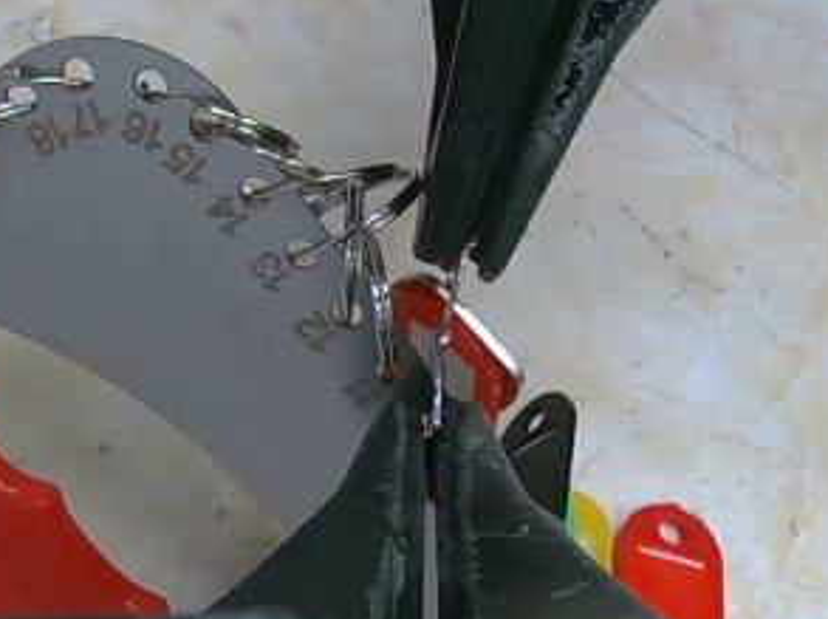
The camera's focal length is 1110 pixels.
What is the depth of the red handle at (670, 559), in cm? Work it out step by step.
True size ≈ 2.4 cm
Edge pixels: (625, 522), (723, 603)
Size in the image = √((723 − 625)² + (603 − 522)²) = 127 px
Distance from the camera = focal length × true size / size in the image = 1110 × 2.4 / 127 = 21.0 cm
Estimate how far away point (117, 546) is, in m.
0.216
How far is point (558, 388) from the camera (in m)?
0.246
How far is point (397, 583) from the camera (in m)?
0.088
